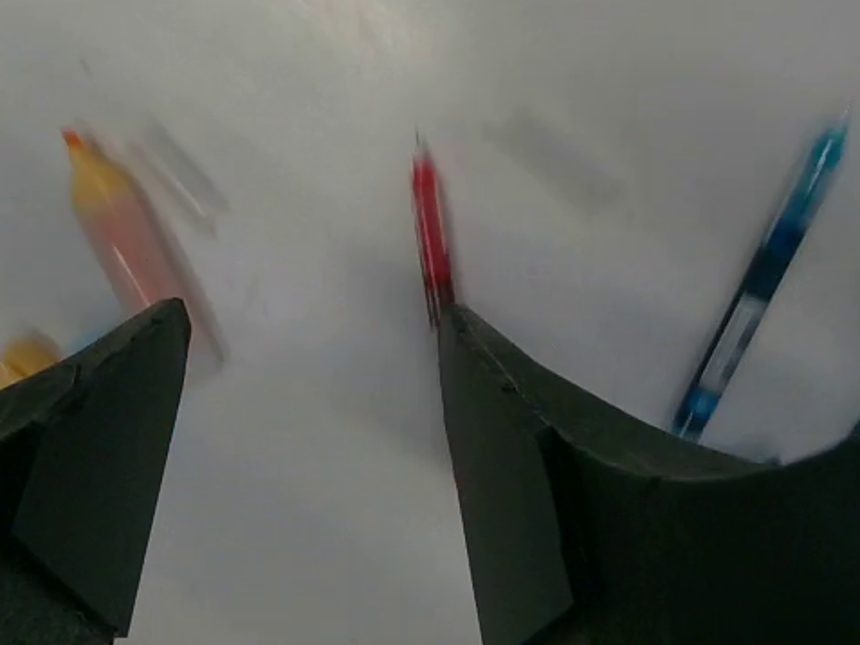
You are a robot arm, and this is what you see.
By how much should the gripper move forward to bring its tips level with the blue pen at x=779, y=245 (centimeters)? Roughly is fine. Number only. 5
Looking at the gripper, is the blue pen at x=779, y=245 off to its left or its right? right
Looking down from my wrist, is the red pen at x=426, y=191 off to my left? no
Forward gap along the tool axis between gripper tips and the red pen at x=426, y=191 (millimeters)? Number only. 82
